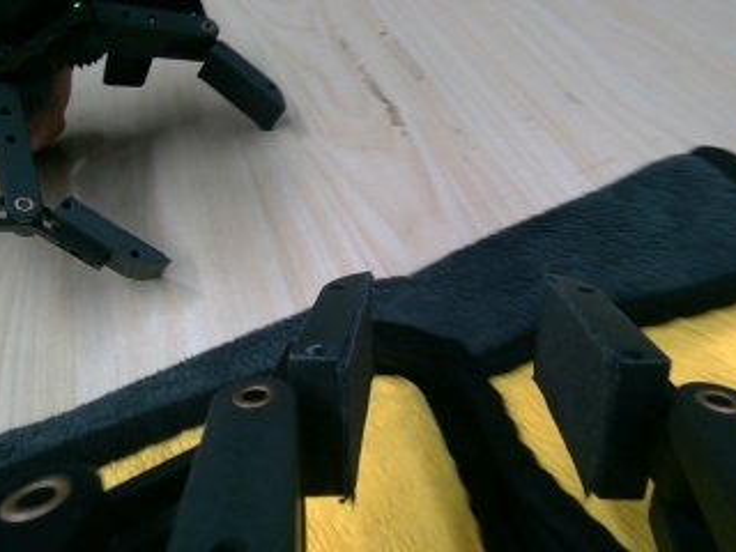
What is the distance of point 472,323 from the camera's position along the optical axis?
0.165m

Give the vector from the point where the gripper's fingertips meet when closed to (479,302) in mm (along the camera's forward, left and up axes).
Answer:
(56, -20, -3)

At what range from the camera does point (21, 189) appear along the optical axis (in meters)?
0.175

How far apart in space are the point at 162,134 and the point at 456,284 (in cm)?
18.6

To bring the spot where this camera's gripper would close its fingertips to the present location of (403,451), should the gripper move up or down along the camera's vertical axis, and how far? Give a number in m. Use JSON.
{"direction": "down", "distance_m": 0.044}

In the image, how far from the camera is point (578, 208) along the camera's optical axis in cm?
17.9

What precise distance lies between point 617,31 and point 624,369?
0.860 feet

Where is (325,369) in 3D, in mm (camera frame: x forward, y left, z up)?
(72, 6, -13)

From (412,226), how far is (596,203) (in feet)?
0.234

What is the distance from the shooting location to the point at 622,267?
16.6 centimetres

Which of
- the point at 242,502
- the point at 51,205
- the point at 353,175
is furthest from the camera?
the point at 51,205

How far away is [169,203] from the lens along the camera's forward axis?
238 millimetres

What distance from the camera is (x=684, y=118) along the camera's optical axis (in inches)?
8.47

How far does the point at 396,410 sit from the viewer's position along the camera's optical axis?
148mm

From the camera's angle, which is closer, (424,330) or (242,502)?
(242,502)

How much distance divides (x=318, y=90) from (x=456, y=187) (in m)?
0.106

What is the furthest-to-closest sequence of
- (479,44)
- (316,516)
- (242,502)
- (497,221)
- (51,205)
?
(479,44) → (51,205) → (497,221) → (316,516) → (242,502)

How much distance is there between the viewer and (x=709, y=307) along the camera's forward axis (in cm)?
13.9

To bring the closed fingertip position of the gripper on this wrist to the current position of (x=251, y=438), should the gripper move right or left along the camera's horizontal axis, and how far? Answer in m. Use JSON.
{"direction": "left", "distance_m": 0.032}

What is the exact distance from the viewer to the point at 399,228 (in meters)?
0.205

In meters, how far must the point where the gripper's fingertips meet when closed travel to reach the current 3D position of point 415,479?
0.057

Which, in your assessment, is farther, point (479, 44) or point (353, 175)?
point (479, 44)

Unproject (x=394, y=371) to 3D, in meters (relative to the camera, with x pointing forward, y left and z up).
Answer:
(0.156, -0.009, -0.030)

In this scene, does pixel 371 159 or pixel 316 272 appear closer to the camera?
pixel 316 272

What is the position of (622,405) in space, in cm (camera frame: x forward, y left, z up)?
(6.9, -3.6, -1.9)

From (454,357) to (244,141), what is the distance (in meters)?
0.162

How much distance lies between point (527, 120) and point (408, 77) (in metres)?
0.072
